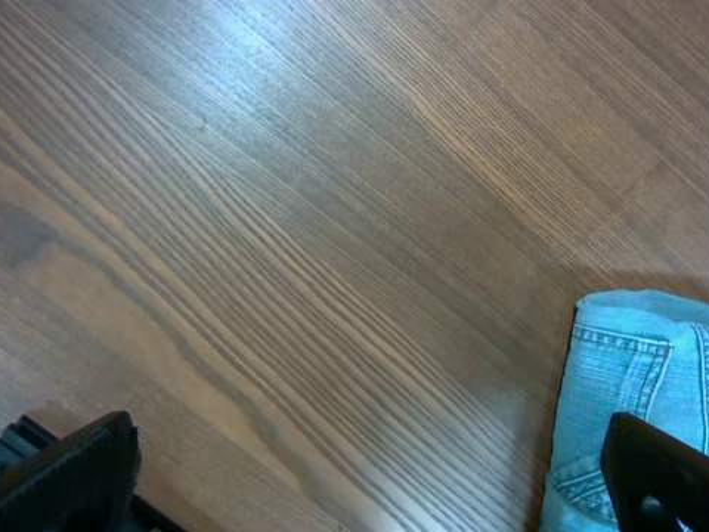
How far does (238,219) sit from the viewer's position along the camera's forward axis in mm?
347

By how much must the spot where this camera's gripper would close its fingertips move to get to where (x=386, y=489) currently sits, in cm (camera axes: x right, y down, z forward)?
(2.2, 14.3, 28.2)

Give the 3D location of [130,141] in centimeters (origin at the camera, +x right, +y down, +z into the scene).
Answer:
(-15.6, -8.7, 33.9)

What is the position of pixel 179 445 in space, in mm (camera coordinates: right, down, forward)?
(-134, 138, 372)

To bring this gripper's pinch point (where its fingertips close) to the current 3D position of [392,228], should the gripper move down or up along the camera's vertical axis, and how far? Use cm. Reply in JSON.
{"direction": "up", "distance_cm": 6.1}

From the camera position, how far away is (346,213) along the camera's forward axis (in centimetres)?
34.6

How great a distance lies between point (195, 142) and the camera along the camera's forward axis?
33.9 centimetres

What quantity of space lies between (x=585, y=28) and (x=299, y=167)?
22.4 cm

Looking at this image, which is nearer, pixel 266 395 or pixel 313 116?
pixel 313 116

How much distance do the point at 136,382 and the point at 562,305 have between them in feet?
1.068

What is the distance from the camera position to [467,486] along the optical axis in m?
0.377

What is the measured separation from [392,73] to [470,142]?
0.073 meters

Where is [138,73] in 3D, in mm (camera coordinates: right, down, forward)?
(-148, -132, 333)

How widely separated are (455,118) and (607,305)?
16.9 cm

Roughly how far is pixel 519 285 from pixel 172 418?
0.922 ft

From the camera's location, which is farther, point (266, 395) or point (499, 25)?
point (266, 395)

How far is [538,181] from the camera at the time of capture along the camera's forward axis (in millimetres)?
343

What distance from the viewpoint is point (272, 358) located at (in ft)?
1.186

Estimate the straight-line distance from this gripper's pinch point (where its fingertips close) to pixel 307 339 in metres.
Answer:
0.268

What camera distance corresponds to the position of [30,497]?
0.222 ft

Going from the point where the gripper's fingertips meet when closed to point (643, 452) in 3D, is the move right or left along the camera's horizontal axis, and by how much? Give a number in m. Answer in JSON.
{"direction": "right", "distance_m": 0.047}

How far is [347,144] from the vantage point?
0.340m

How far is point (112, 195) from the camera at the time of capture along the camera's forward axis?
1.131 ft

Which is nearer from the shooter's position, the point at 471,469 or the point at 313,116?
the point at 313,116

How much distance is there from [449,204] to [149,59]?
23.0 centimetres
